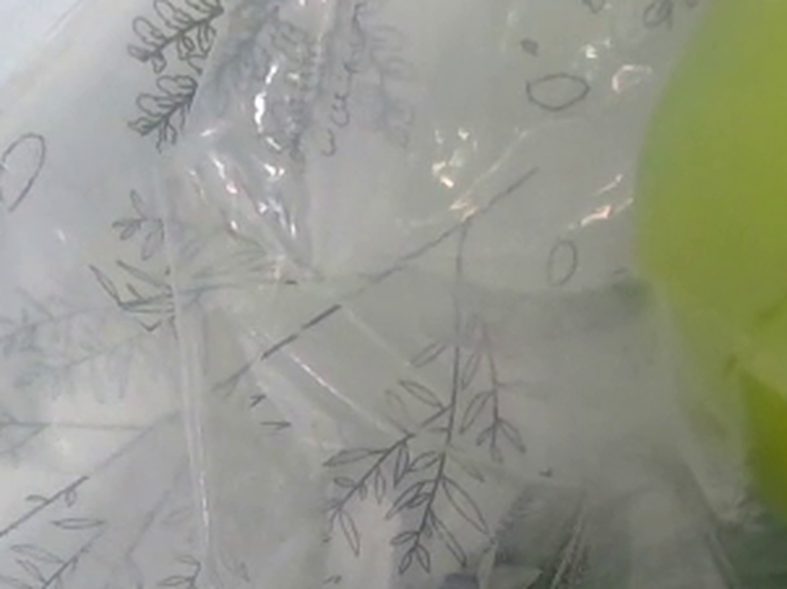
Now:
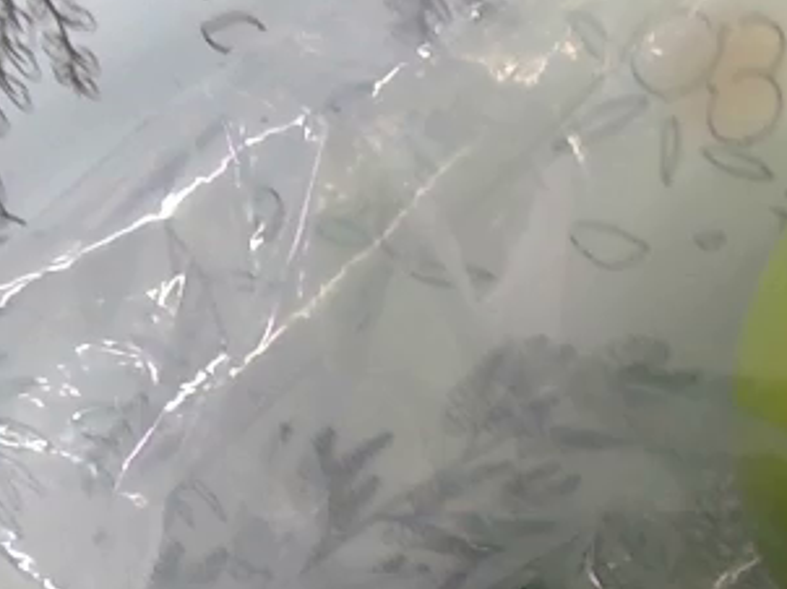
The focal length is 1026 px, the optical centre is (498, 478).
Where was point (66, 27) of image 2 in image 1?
[386, 78]
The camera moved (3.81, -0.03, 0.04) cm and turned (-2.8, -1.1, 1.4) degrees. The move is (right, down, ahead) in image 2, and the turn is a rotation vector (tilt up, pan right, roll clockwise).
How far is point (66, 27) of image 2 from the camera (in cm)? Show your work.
Same point in image 1: (386, 78)
Lens distortion: small
Without the rotation = (386, 78) rotated by (2.8, 1.1, -1.4) degrees = (393, 23)
Disparity in x = 393 - 66 = 327 px
Pixels from centre = 393 - 498 = -105 px
Depth = (focal length * move right - pixels from centre * move ahead) / disparity = (1026 * 3.81 - (-105) * 0.04) / 327 = (3909.06 - (-4.2)) / 327 = 3913.26 / 327 = 12.0 cm
